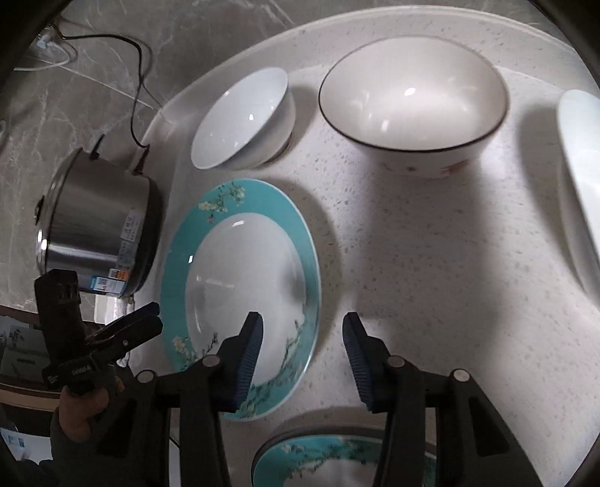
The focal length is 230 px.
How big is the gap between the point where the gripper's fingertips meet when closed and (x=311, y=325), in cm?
1.2

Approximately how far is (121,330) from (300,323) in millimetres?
180

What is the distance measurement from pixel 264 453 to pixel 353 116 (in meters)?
0.273

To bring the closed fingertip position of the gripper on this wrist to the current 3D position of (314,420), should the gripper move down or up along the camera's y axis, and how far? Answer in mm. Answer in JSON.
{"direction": "down", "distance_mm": 86}

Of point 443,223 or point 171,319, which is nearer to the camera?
point 443,223

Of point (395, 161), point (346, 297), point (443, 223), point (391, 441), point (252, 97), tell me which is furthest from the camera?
point (252, 97)

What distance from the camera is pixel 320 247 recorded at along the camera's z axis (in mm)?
171

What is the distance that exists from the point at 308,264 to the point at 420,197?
9.1 cm

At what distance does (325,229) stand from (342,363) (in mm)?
99

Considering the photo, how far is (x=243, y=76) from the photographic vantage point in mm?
275

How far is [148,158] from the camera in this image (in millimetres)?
442

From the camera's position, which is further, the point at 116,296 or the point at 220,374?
the point at 116,296

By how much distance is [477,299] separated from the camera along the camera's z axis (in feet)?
0.354

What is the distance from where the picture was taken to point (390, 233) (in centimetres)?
14.5

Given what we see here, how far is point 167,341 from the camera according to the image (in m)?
0.213

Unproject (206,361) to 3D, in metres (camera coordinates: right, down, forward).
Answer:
(-0.036, 0.039, 0.077)

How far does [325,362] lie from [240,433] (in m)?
0.135

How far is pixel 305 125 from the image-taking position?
20.3cm

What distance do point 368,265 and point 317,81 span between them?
0.222 meters

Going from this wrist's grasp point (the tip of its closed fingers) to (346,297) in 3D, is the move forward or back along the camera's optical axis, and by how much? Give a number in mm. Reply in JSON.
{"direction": "forward", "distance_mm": 25}

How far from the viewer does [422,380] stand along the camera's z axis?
0.061 metres

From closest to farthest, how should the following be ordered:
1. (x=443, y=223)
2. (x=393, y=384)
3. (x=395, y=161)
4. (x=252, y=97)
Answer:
(x=393, y=384), (x=395, y=161), (x=443, y=223), (x=252, y=97)

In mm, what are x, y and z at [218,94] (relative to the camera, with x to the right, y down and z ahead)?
(-158, -315, 332)

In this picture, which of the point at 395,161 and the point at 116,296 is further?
the point at 116,296

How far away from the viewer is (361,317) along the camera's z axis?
0.476 ft

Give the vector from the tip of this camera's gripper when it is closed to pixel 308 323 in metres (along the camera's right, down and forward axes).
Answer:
(0.004, 0.005, 0.016)

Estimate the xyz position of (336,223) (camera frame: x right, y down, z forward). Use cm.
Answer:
(2.6, -2.7, 16.7)
